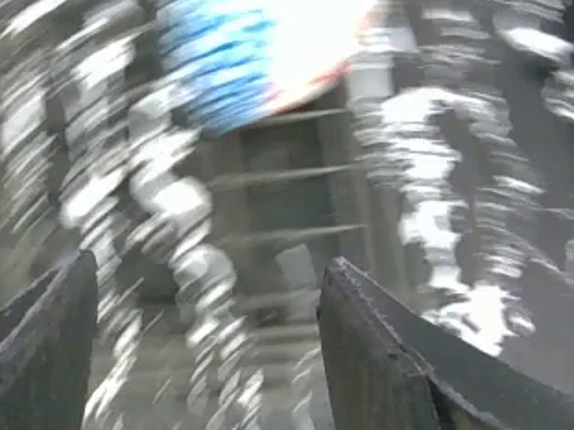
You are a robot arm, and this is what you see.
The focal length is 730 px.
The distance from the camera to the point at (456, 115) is 15.9 in.
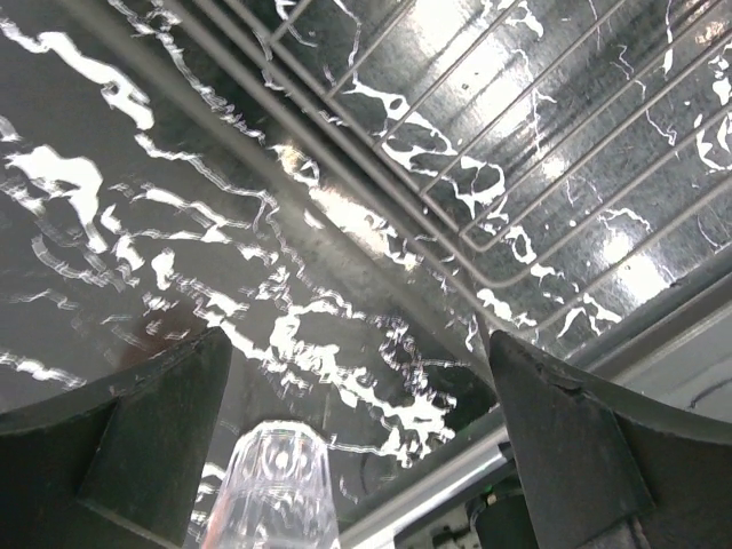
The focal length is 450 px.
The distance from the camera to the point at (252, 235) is 9.5 in.
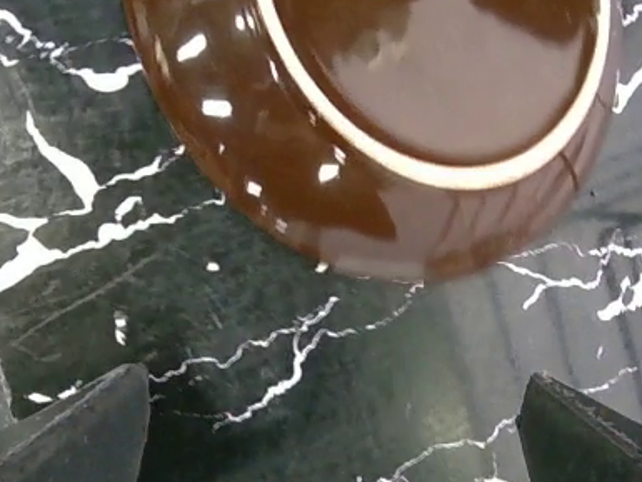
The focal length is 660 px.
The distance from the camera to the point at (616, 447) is 3.7 in.
